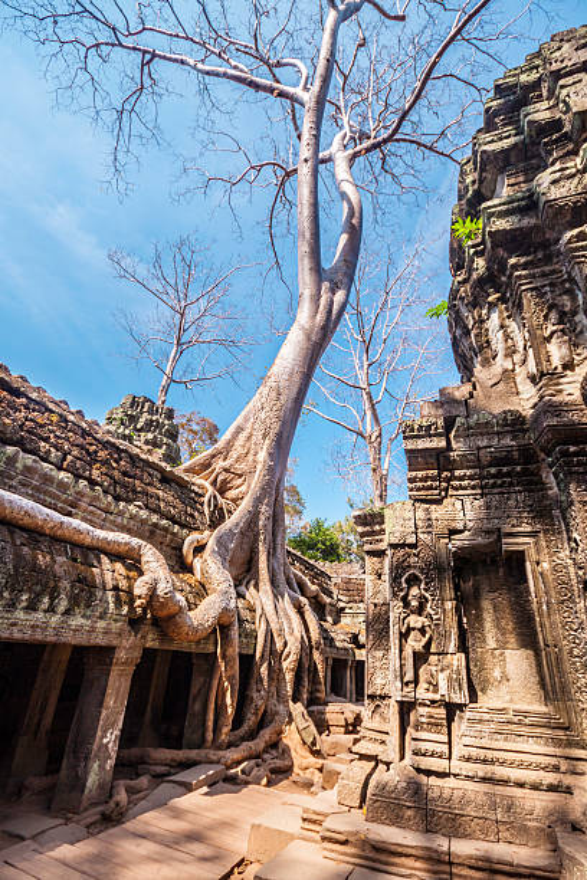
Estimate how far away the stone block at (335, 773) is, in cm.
412.9
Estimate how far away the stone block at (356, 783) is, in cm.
293.0
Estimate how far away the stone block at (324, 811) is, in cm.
282.4
